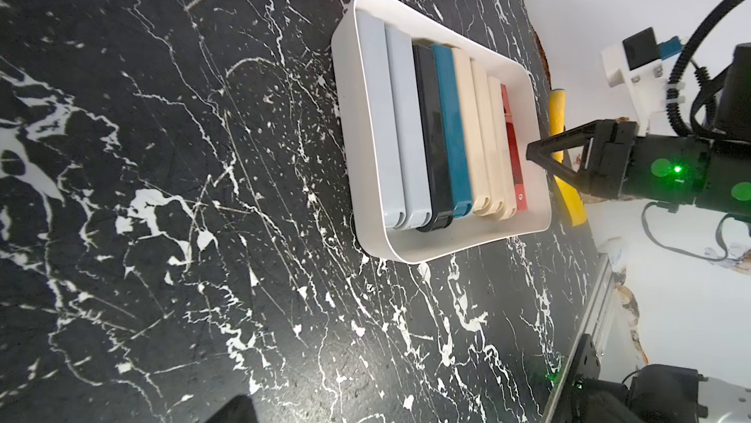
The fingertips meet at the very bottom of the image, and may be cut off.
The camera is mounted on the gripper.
For alignment with the white storage box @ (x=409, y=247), the direction of travel is left.
Depth-wise, along the approach, the white storage box lies in front of the fingers by 16.8 cm.
